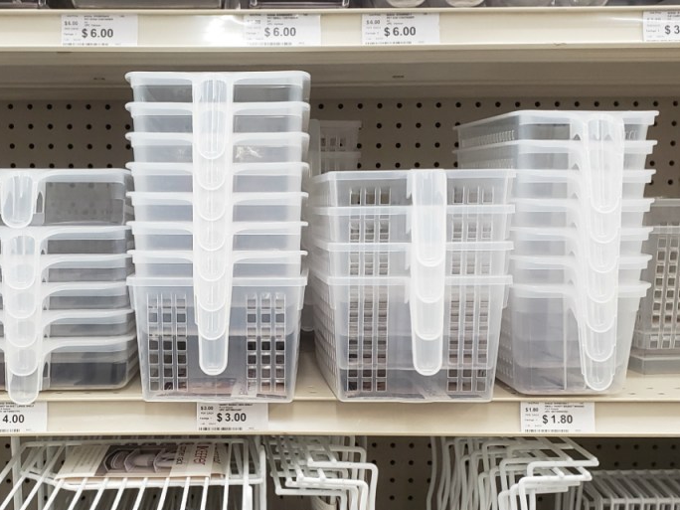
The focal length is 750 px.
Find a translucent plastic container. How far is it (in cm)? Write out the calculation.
Location: (557, 126)
Edges: (455, 130), (653, 122)
Span in pixels = sqrt((653 - 455)^2 + (130 - 122)^2) = 198 px
True span: about 15.4 cm
Depth = focal length * true span / span in pixels = 750 * 15.4 / 198 = 58.3 cm
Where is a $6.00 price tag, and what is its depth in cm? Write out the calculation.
Location: (99, 30)
Edges: (61, 31), (137, 30)
Span in pixels = sqrt((137 - 61)^2 + (31 - 30)^2) = 76 px
True span: about 5.9 cm
Depth = focal length * true span / span in pixels = 750 * 5.9 / 76 = 58.2 cm
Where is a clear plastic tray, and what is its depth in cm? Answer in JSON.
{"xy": [33, 196], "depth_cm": 58.5}
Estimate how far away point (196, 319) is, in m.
0.57
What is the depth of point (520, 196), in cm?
59.4
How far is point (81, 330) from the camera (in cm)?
62.1
